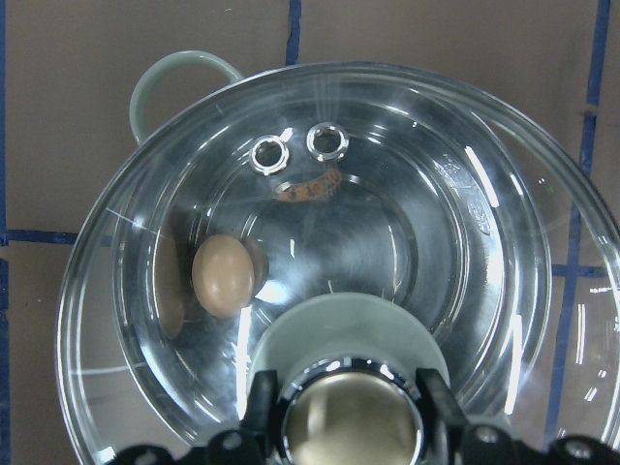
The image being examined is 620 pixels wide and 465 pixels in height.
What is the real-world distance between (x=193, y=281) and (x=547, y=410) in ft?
1.036

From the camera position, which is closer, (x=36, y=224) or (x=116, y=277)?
(x=116, y=277)

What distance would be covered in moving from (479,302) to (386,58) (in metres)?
0.204

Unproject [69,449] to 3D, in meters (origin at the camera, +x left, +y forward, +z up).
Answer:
(0.219, 0.396, -0.196)

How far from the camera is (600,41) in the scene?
1.150 feet

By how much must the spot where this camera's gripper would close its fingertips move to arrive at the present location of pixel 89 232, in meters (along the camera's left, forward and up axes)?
(0.108, 0.032, 0.059)

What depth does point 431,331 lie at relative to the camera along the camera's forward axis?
0.301 metres

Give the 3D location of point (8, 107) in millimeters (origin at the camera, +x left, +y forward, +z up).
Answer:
(255, 369, 102)

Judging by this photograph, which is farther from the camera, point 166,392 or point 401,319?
point 166,392

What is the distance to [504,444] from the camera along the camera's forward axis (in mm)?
106

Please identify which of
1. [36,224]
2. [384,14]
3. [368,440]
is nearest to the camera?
[368,440]

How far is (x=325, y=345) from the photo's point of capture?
15.4 centimetres

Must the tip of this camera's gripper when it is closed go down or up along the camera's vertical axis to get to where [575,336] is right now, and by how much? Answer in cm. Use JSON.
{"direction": "down", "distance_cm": 3.0}

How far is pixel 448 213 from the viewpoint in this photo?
28.4cm

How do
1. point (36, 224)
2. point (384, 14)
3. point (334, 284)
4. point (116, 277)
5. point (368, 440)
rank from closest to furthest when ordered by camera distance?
point (368, 440)
point (116, 277)
point (334, 284)
point (384, 14)
point (36, 224)

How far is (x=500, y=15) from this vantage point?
35.1 cm

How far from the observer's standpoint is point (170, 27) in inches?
14.17

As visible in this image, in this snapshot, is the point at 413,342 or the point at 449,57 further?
the point at 449,57

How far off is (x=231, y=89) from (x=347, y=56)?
19.0 centimetres

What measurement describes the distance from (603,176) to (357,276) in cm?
22.0

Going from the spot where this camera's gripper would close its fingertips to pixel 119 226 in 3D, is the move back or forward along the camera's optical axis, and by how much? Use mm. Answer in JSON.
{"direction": "forward", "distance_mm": 57}

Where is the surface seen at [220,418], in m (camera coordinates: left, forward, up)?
(0.055, 0.257, -0.109)

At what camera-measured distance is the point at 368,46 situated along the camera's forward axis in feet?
1.169

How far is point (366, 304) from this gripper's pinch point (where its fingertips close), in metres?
0.034

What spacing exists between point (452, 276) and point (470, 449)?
0.643 feet

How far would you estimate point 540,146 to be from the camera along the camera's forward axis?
19.4 cm

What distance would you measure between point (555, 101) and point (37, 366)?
48.9cm
